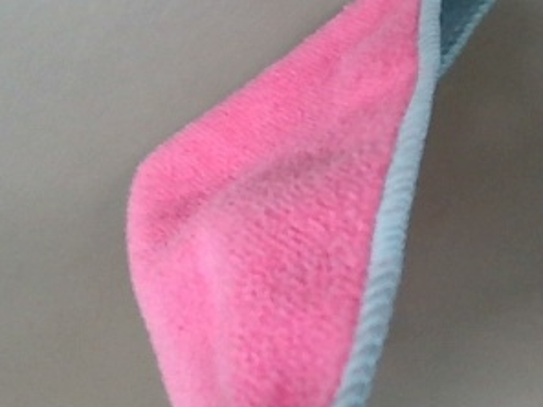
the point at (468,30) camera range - 229 millimetres
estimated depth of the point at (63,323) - 310 millimetres
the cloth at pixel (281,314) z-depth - 134 millimetres
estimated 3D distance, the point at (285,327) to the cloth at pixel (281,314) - 3 millimetres
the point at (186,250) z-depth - 183 millimetres
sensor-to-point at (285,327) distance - 132 millimetres
